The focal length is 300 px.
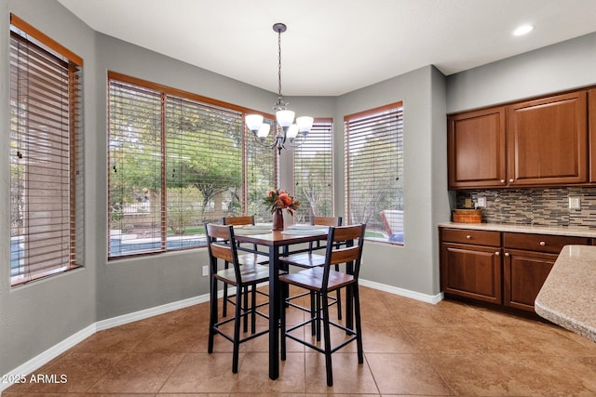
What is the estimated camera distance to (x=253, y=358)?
7.11 feet

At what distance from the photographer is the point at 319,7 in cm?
229

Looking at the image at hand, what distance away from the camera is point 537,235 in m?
2.75

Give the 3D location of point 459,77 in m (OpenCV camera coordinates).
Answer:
(1.86, -1.39, 3.47)

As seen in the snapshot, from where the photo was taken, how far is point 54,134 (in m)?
2.29

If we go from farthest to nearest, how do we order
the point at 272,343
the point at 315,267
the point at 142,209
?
the point at 142,209 → the point at 315,267 → the point at 272,343

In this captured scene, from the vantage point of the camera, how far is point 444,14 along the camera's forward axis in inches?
93.4

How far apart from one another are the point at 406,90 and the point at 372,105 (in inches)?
18.8

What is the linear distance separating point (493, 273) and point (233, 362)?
8.56 feet

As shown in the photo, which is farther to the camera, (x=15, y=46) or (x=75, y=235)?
(x=75, y=235)

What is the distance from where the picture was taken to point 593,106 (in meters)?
2.68

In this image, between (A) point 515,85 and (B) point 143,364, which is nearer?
(B) point 143,364

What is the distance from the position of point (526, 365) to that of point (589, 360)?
49cm

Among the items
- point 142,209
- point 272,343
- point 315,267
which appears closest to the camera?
point 272,343

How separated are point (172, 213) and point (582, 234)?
372cm

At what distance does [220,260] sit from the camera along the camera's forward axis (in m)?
3.41

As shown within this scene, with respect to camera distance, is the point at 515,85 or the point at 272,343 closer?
the point at 272,343

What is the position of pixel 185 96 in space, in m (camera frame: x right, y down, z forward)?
(-1.19, -1.09, 3.21)

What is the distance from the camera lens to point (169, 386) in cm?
185

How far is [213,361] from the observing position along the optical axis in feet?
6.99

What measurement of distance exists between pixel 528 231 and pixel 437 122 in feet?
4.68

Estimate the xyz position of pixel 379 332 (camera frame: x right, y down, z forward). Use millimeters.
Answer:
(697, 1147, 2580)

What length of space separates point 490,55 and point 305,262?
281 centimetres
